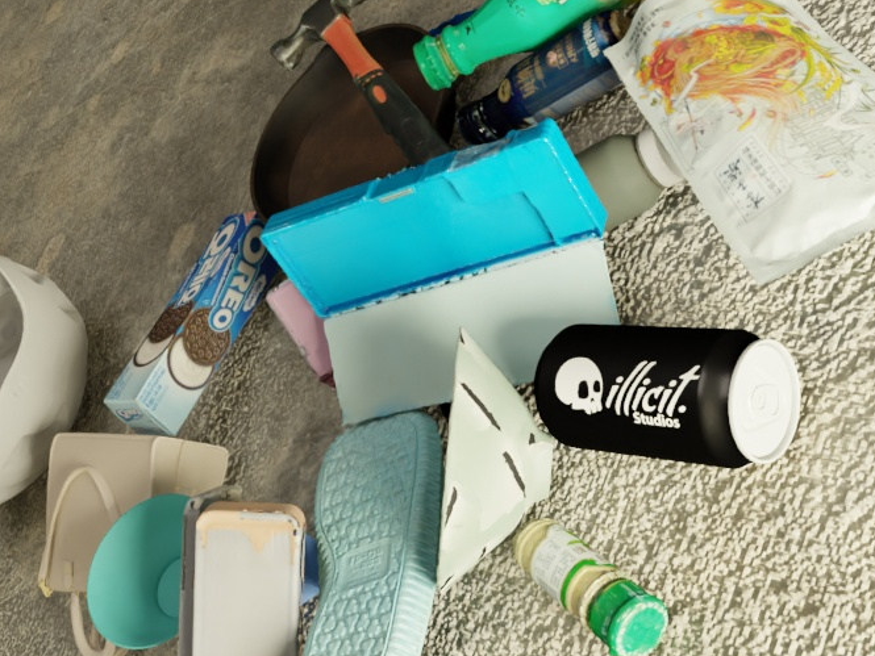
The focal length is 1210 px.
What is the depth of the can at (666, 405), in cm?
72.8
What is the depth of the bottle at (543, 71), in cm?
95.5
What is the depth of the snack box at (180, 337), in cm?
110.5
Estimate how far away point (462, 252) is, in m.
0.84
